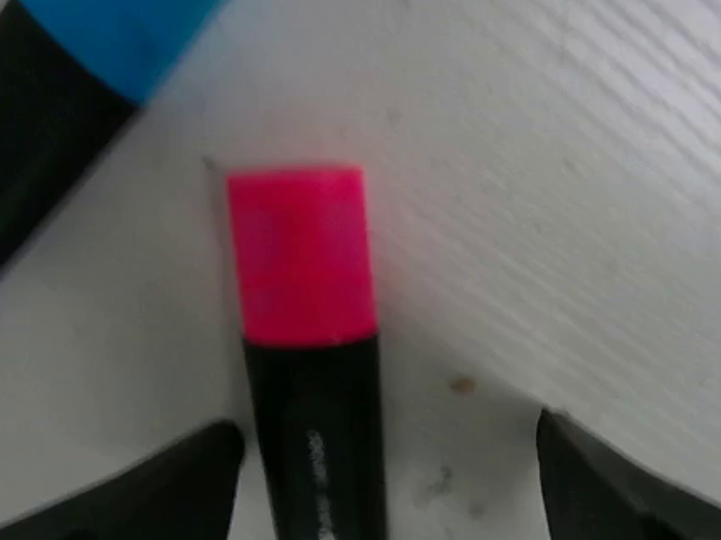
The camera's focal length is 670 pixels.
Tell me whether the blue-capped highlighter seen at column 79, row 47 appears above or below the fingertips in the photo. In the photo, the blue-capped highlighter seen at column 79, row 47 is above the fingertips.
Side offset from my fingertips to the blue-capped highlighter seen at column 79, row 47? Relative to the jaws, the side-to-side position of the blue-capped highlighter seen at column 79, row 47 is 5.0 cm to the left.
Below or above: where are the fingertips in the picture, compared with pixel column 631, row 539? In the picture, the fingertips are above pixel column 631, row 539.
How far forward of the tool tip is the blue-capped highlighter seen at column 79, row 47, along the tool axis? For the fingertips to be even with the blue-capped highlighter seen at column 79, row 47, the arm must advance 2.8 cm.
